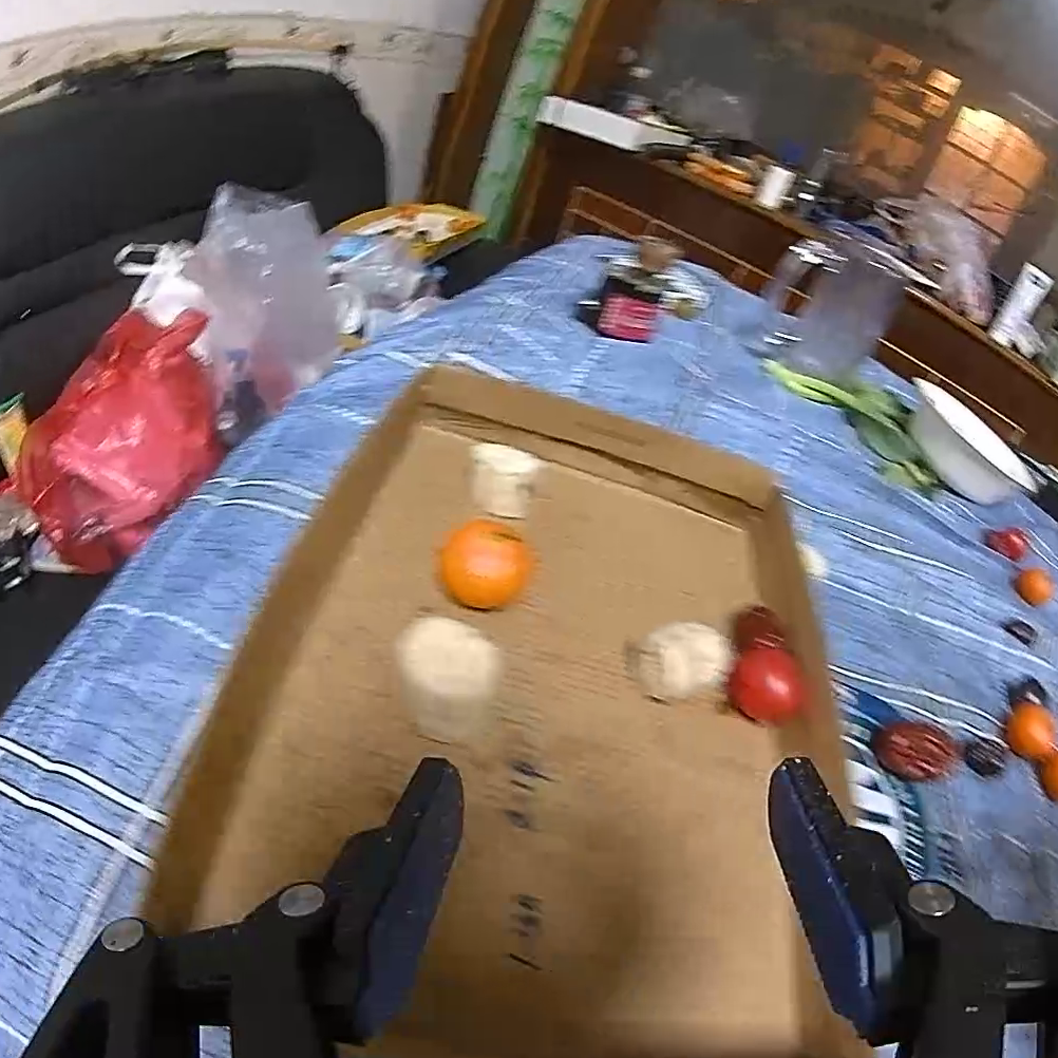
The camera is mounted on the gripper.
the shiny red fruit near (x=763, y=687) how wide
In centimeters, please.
3.1 cm
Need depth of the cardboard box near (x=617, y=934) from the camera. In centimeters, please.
18.7 cm
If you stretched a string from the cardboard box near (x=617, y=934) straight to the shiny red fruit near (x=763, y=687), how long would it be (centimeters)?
11.7 cm
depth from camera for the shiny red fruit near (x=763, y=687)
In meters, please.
0.258 m
